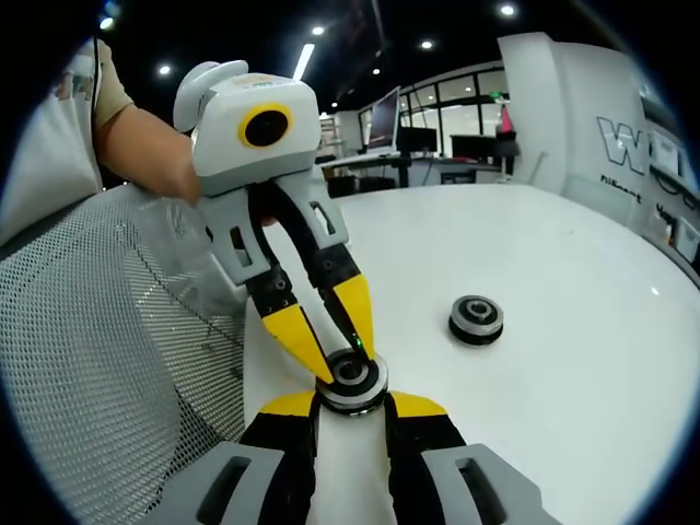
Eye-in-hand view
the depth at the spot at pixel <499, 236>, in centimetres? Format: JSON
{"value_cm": 30.8}
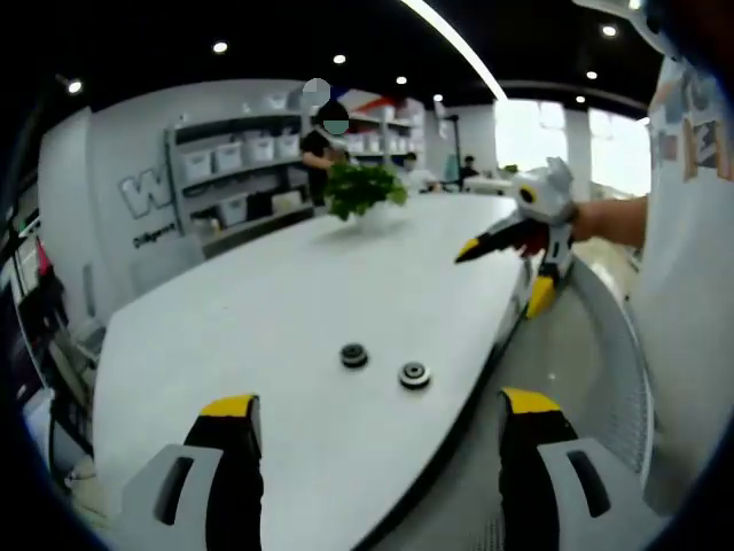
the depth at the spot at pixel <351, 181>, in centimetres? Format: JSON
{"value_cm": 87.1}
